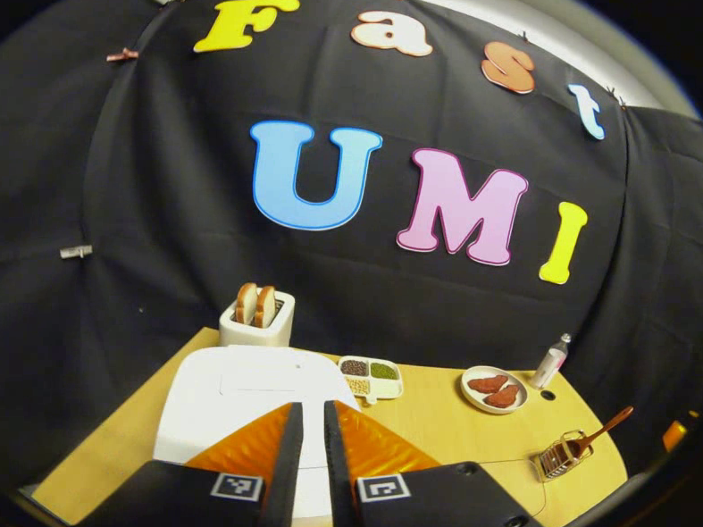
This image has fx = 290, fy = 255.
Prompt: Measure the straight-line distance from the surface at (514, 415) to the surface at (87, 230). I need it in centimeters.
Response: 127.3

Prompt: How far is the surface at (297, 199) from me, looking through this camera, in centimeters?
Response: 67.7

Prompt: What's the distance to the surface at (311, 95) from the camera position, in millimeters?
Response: 605

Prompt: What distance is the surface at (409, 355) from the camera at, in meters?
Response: 0.798

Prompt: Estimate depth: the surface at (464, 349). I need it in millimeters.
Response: 802

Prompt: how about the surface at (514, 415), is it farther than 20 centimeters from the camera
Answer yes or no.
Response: Yes

